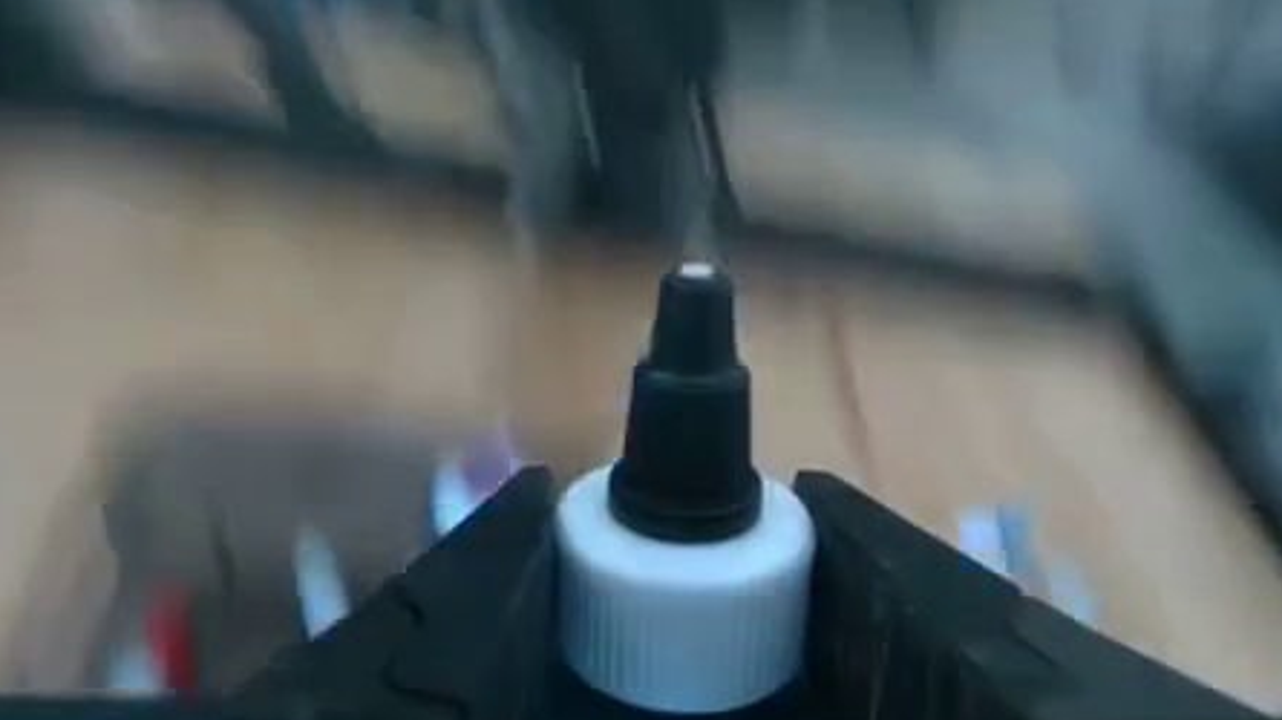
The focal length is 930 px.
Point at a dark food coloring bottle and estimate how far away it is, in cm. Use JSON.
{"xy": [675, 614], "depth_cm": 8.1}
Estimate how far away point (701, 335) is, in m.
0.088
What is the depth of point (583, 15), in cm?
49.6
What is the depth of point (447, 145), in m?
0.548
